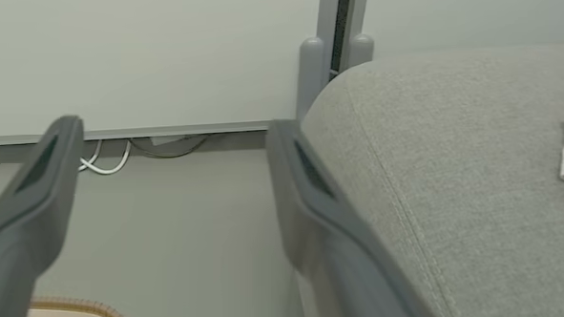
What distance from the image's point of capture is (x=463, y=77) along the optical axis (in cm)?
45.4

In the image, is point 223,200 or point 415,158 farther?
point 223,200

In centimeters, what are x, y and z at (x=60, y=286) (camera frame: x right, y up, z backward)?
(-32.0, -19.0, -64.6)

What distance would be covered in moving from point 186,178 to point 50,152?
775 millimetres

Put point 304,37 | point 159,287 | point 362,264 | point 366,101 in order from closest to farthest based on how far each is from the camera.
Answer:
point 362,264 → point 366,101 → point 159,287 → point 304,37

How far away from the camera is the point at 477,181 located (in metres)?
0.345

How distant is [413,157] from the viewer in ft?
1.232

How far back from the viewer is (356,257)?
0.075 meters

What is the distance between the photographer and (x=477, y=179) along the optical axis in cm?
34.5

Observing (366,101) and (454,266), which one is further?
(366,101)

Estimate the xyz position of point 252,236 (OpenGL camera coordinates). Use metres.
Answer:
(-0.050, -0.123, -0.760)

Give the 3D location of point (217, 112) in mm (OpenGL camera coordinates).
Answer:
(-118, 84, -838)

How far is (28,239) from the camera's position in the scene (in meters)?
0.072

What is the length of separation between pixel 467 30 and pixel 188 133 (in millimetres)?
502

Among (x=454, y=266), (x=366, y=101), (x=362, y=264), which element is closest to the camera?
(x=362, y=264)

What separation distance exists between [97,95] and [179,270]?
0.332 meters

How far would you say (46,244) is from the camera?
0.079 m

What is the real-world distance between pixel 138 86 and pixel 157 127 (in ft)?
0.305

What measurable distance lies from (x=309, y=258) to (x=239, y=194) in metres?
0.752

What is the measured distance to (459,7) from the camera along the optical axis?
0.791 meters

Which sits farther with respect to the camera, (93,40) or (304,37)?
(304,37)

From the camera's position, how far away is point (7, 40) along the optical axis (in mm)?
671

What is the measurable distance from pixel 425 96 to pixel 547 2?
52.0cm
